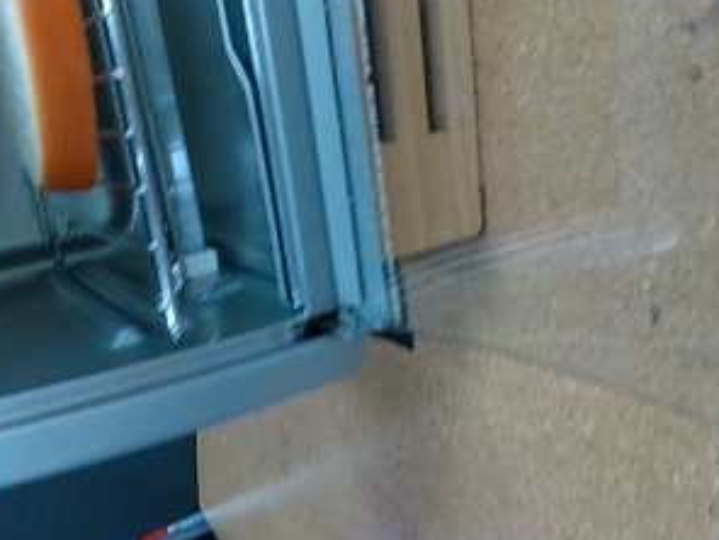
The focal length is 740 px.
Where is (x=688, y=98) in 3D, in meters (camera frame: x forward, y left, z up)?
(0.217, -0.096, 0.050)

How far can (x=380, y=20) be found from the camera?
26.8 centimetres

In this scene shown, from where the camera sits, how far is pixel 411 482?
1.369 feet

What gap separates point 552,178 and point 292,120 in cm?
9.6

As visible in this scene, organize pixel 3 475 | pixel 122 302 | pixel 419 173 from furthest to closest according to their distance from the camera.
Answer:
pixel 122 302 > pixel 419 173 > pixel 3 475

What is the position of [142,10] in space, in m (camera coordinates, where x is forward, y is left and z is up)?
(0.337, 0.097, 0.116)

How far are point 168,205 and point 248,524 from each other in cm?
45.2

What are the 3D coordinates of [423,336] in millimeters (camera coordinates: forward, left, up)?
(370, -32, -33)

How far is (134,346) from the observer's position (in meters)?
0.268

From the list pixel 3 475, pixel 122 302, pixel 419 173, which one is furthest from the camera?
pixel 122 302

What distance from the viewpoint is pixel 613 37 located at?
23.3cm

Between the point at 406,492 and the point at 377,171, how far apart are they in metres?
0.239

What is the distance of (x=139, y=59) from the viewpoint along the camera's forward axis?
1.123ft

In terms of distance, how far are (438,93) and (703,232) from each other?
111mm

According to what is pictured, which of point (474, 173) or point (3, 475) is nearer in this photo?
point (3, 475)

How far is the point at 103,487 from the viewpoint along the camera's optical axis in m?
0.791

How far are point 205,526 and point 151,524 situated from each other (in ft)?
0.197

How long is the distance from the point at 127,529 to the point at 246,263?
0.574m

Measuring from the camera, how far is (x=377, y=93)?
0.273 m

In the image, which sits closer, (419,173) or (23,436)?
(23,436)

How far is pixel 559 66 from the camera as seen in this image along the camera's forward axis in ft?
0.833

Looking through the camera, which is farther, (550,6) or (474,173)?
(474,173)

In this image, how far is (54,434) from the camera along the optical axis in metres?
0.238
